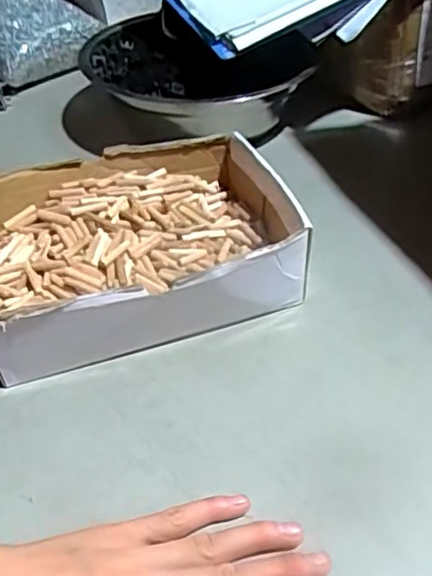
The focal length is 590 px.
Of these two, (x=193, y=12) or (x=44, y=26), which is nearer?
(x=193, y=12)

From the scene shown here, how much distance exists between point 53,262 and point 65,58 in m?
0.43

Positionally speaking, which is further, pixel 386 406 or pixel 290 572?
pixel 386 406

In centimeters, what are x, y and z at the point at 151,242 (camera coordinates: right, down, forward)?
(-5.0, -3.1, 47.9)

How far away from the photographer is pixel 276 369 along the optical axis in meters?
0.42

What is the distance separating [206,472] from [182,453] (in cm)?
2.0

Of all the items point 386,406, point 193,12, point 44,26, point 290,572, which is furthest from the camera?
point 44,26

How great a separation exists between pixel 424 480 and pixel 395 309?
15.5cm

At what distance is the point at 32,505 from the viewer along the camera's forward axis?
0.34 metres

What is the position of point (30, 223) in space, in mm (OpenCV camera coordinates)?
(-153, -47, 513)

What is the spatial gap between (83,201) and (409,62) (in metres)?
0.39

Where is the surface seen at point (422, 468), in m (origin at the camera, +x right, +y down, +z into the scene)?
(0.130, 0.114, 0.350)

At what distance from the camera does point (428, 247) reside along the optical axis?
24.40 inches

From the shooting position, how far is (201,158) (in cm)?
55.3

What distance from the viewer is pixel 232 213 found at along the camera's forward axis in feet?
1.73

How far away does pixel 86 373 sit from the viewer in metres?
0.42

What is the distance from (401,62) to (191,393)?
45.5 centimetres

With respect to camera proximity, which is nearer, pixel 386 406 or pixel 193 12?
pixel 386 406

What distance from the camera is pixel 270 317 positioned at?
0.46m

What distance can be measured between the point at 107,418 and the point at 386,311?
0.753 ft

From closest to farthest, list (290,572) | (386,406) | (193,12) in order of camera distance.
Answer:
(290,572) → (386,406) → (193,12)

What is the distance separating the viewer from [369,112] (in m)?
0.71

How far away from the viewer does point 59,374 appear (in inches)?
16.60
